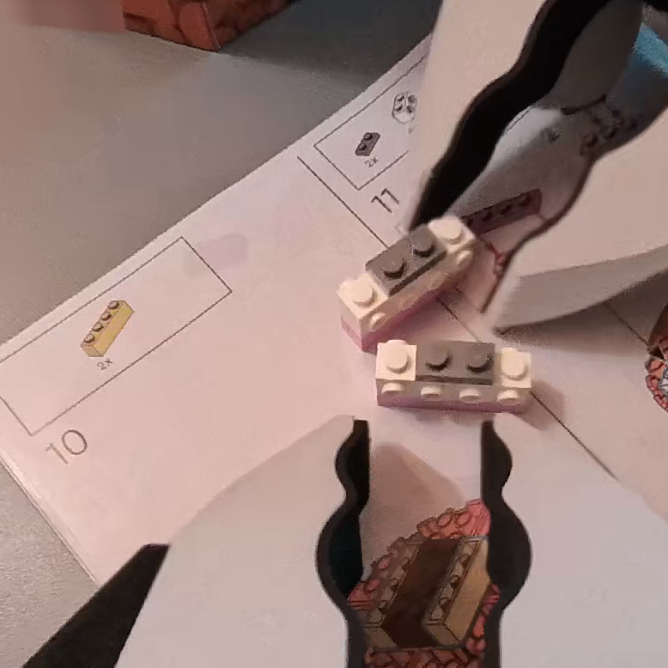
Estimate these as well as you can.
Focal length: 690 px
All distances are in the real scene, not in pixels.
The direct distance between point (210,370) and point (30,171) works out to 7.0 centimetres.
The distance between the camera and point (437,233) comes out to 15.5 centimetres.
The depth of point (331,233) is 17.8 centimetres.
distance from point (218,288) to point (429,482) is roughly 6.8 centimetres
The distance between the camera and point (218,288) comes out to 17.3 centimetres.
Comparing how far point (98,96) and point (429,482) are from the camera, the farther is point (98,96).
